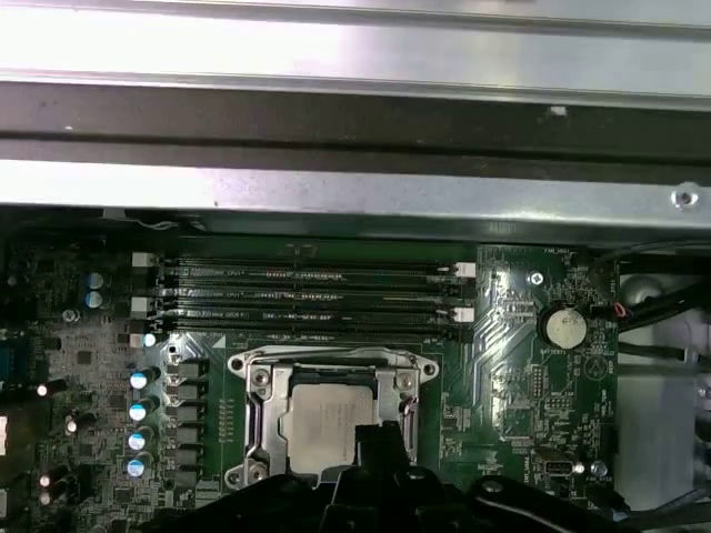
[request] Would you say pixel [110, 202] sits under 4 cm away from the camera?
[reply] no
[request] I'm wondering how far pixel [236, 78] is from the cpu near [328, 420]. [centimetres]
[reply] Estimated: 18.7 cm.
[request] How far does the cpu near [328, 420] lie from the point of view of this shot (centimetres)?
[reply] Somewhere near 20.8 cm.
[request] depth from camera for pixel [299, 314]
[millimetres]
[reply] Depth: 214 mm.
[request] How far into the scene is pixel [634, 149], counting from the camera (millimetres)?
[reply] Looks like 68 mm.
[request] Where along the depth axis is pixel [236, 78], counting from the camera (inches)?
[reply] That's 9.5 in.
